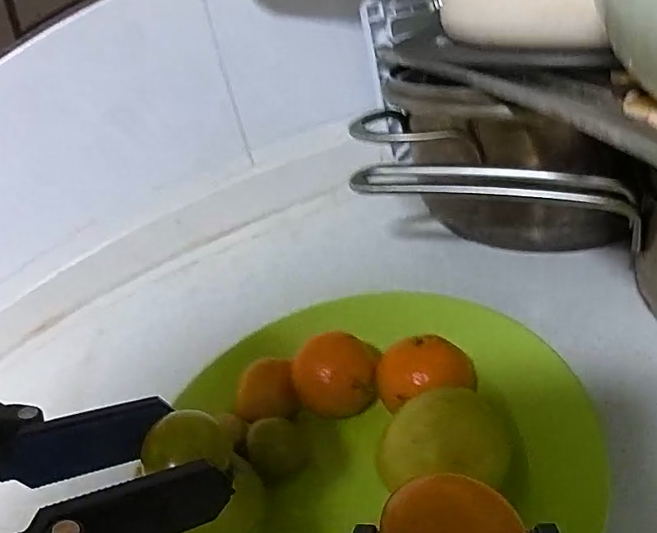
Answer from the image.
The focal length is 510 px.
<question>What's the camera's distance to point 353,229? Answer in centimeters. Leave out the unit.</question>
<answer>40.2</answer>
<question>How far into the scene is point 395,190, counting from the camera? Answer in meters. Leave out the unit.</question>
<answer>0.287</answer>
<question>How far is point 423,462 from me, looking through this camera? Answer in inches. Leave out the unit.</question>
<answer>6.5</answer>
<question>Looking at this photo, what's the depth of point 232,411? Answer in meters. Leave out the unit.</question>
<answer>0.258</answer>
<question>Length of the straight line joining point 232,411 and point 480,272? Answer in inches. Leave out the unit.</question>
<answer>6.9</answer>
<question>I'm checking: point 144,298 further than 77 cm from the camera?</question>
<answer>Nope.</answer>
